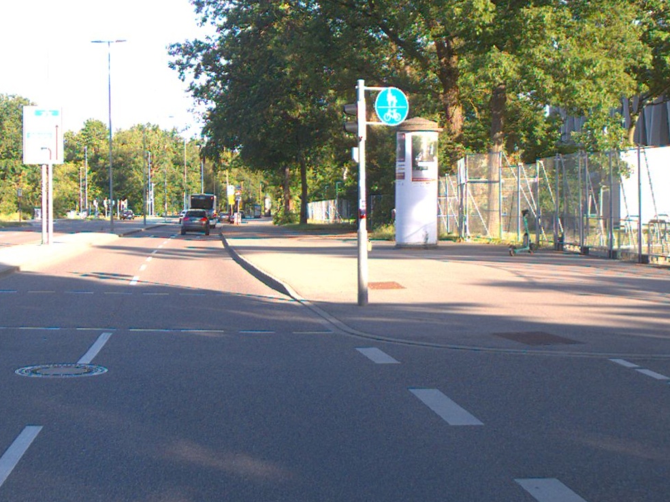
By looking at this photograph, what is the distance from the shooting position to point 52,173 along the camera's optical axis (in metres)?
42.8

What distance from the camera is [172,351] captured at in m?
11.9

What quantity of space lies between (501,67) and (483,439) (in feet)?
118

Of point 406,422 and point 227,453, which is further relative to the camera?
point 406,422

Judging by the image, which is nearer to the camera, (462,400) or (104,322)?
(462,400)

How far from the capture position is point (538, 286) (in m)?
20.0

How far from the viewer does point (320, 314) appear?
54.9 ft

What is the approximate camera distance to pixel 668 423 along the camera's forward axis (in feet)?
26.0

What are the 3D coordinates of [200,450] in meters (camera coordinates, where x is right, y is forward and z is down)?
(-0.85, 6.97, 1.21)

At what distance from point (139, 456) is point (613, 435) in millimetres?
3157

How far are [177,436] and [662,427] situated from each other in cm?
329

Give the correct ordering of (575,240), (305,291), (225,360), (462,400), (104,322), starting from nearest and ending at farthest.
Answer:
(462,400) < (225,360) < (104,322) < (305,291) < (575,240)

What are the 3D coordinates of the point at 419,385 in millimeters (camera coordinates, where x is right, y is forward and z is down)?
(711, 9585, 1095)

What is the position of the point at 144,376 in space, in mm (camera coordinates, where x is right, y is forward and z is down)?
(-1714, 9811, 1077)

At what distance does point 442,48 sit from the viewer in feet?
179

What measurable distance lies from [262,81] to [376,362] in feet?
192

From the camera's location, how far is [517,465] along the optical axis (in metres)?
6.72

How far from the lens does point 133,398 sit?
28.5 feet

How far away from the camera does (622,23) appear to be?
5106 cm

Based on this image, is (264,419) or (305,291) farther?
(305,291)

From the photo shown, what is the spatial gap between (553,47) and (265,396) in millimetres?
37836

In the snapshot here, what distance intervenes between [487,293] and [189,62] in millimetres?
54250

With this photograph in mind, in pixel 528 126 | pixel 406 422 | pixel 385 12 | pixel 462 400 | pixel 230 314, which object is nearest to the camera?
pixel 406 422
